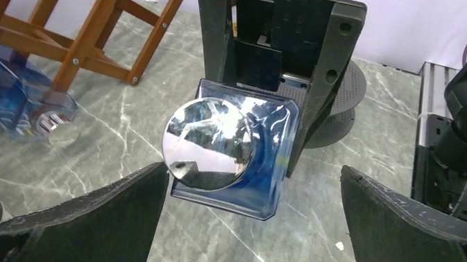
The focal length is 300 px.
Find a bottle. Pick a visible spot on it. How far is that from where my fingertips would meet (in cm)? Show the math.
Where the fingertips would meet: pixel (253, 171), depth ≈ 14.9 cm
Bottle: pixel (32, 109), depth ≈ 33.5 cm
Forward = object depth − fingertip depth = 33.5 − 14.9 = 18.6 cm
Right of the fingertips ≈ -25.8 cm
Down from the fingertips ≈ -4.7 cm
Straight-line distance = √(forward² + right² + down²) = √(18.6² + (-25.8)² + (-4.7)²) = 32.2 cm
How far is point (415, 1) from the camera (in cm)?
58.1
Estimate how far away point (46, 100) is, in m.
0.347
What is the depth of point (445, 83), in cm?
60.0
